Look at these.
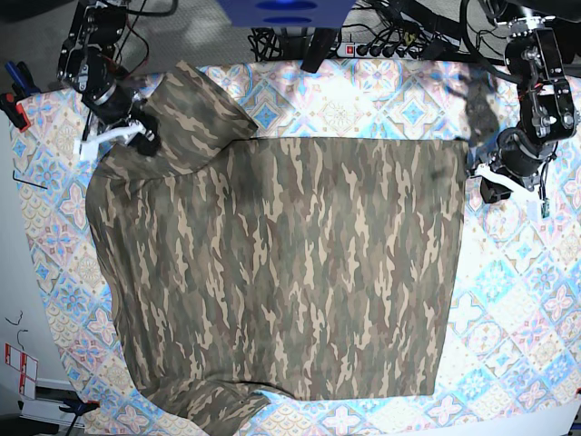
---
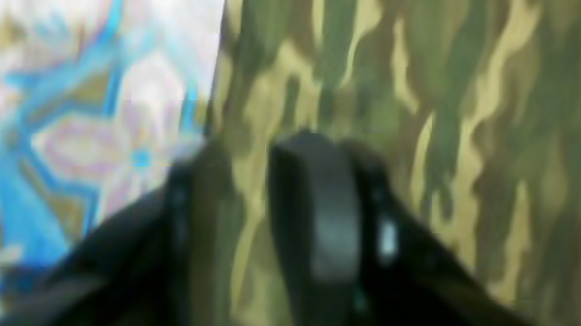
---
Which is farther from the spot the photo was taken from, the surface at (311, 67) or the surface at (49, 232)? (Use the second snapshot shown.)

surface at (311, 67)

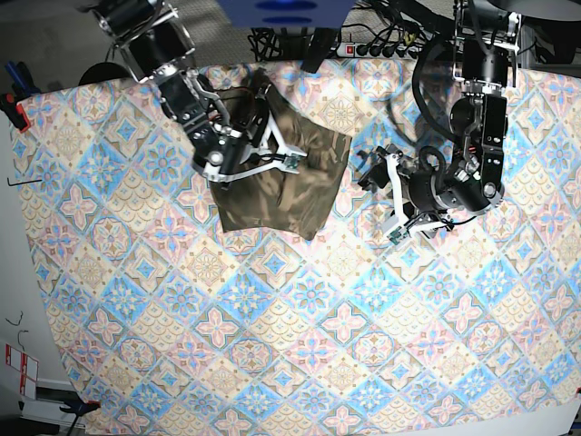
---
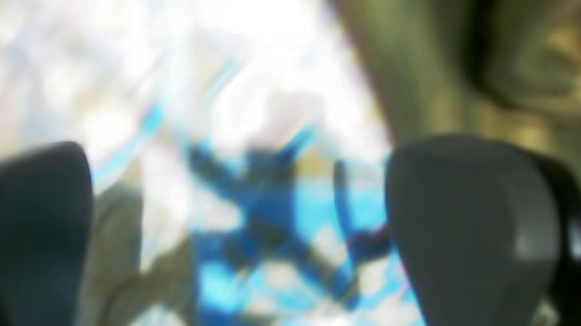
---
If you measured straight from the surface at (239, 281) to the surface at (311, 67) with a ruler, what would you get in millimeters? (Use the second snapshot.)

97

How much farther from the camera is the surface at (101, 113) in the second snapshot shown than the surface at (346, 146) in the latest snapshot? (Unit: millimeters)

34

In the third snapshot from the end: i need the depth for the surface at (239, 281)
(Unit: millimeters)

232

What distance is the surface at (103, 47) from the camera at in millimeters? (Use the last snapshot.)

182

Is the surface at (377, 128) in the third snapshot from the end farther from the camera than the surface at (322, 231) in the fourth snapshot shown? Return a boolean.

true

